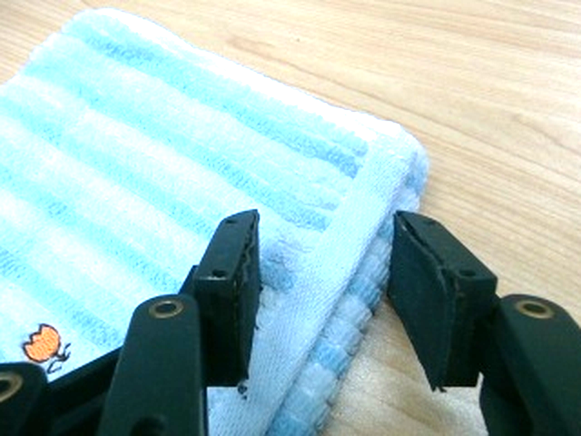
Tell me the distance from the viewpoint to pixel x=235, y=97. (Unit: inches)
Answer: 4.8
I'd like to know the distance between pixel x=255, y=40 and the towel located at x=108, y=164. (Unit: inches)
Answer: 3.4
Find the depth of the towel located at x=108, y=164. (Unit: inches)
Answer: 4.7
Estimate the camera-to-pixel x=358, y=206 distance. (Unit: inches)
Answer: 4.0
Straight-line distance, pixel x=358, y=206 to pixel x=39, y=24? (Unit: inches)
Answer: 7.1
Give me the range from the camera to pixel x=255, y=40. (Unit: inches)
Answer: 6.6
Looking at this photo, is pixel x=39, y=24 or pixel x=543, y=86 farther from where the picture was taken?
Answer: pixel x=39, y=24
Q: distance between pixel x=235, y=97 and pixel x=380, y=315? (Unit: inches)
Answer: 3.1
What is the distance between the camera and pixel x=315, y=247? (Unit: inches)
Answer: 3.8
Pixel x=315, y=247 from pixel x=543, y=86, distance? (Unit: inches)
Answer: 4.5
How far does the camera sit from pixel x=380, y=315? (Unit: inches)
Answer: 4.3
